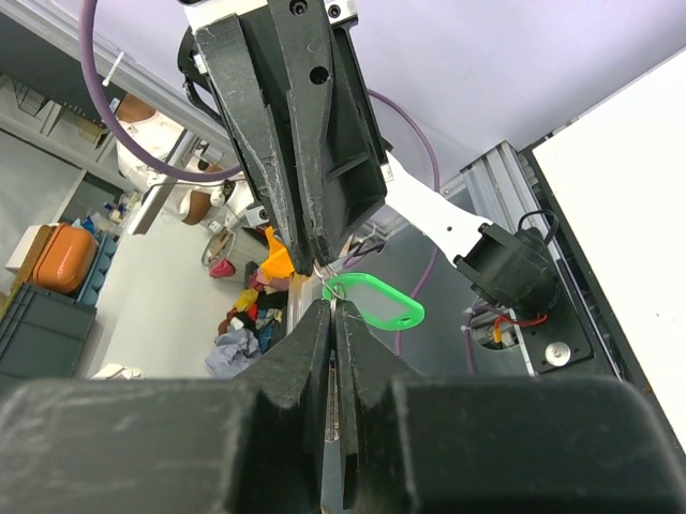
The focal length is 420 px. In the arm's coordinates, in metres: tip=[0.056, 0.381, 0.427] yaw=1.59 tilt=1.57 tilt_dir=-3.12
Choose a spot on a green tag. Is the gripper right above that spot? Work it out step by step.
Green tag: at (387, 310)
Where the gripper would land: (683, 490)
Offset right in the image ≈ 0.003 m
Offset up in the image ≈ 0.009 m
Image right, in the arm's axes = (cos(yaw), sin(yaw)) = (cos(1.59), sin(1.59)) = (-0.019, 1.000)
Image up, in the arm's axes = (-sin(yaw), cos(yaw)) = (-1.000, -0.019)
Move = offset right * image right + offset up * image up = 0.003 * (-0.019, 1.000) + 0.009 * (-1.000, -0.019) = (-0.009, 0.003) m
Target = tip + move = (0.056, 0.381) + (-0.009, 0.003) = (0.047, 0.384) m
Length of the move = sqrt((-0.009)^2 + 0.003^2) = 0.009 m
Lined up (within 0.02 m)? 0.009 < 0.02, so yes
